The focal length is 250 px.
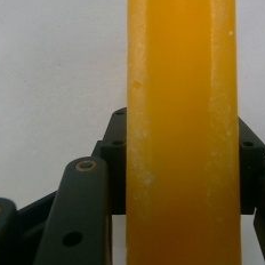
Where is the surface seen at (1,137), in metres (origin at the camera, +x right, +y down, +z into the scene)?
(-0.067, 0.003, 0.135)

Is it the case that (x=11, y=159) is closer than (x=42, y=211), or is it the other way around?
(x=42, y=211)

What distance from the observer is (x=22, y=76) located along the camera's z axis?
0.449ft

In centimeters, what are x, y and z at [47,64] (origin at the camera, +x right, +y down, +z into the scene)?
(-4.5, -3.6, 13.7)

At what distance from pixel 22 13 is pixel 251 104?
133 millimetres

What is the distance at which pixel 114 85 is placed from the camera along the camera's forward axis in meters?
0.134

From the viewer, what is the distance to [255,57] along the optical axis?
0.428 feet

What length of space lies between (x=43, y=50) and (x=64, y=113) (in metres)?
0.036

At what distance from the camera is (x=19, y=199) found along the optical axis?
5.21 inches

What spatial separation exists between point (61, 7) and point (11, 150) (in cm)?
8.1

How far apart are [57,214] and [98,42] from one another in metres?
0.101

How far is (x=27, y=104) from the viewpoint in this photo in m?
0.136

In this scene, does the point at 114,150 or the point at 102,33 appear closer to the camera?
the point at 114,150

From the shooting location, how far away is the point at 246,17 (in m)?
0.132

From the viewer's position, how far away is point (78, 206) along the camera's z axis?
6.3 centimetres

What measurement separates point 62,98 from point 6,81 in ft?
0.101

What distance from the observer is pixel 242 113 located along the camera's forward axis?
12.9 cm

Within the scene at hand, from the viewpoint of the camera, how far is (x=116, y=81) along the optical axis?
134 millimetres

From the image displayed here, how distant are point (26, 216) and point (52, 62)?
0.090m

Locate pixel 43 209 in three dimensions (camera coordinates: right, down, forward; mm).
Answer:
(-26, 23, 75)
